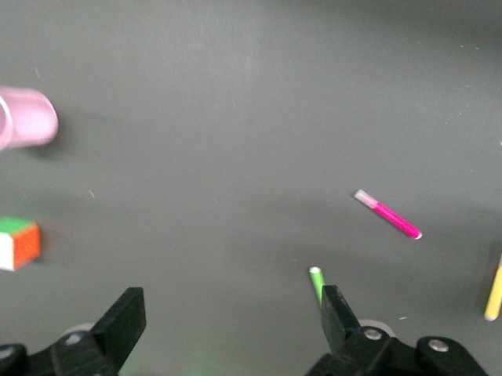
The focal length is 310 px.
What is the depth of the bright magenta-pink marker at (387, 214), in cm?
54.1
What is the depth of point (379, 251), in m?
0.53
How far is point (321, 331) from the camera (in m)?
0.57
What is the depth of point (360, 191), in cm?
49.9
